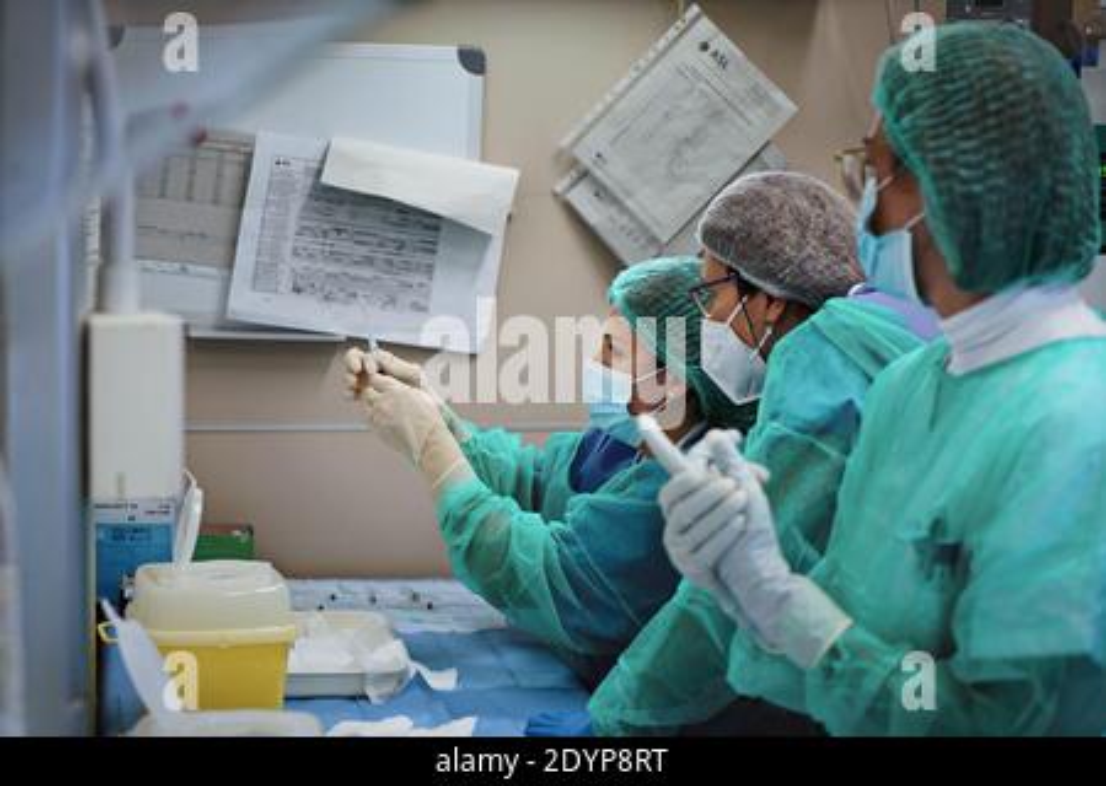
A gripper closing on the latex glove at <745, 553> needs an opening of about 0.09 m.
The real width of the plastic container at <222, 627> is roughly 0.20 m.
